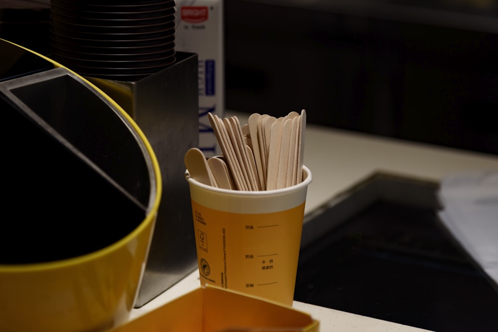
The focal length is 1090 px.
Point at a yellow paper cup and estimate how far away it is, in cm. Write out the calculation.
Pixel: (250, 237)
Endpoints: (187, 171), (294, 287)
Size in pixels = √((294 - 187)² + (287 - 171)²) = 158 px
True size ≈ 11.2 cm
Distance from the camera = focal length × true size / size in pixels = 1090 × 11.2 / 158 = 77.3 cm
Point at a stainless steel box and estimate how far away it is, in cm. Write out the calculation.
Pixel: (169, 145)
Endpoints: (169, 286), (177, 51)
Size in pixels = √((177 - 169)² + (286 - 51)²) = 235 px
True size ≈ 18.4 cm
Distance from the camera = focal length × true size / size in pixels = 1090 × 18.4 / 235 = 85.3 cm
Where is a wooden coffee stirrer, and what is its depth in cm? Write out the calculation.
Pixel: (225, 150)
Endpoints: (209, 113), (240, 189)
Size in pixels = √((240 - 209)² + (189 - 113)²) = 82 px
True size ≈ 5.8 cm
Distance from the camera = focal length × true size / size in pixels = 1090 × 5.8 / 82 = 77.1 cm
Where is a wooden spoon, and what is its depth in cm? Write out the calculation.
Pixel: (199, 167)
Endpoints: (188, 150), (213, 186)
Size in pixels = √((213 - 188)² + (186 - 150)²) = 44 px
True size ≈ 3.1 cm
Distance from the camera = focal length × true size / size in pixels = 1090 × 3.1 / 44 = 76.8 cm
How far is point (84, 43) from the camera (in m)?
0.811
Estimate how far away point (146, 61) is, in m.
0.814
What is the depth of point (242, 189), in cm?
76.7
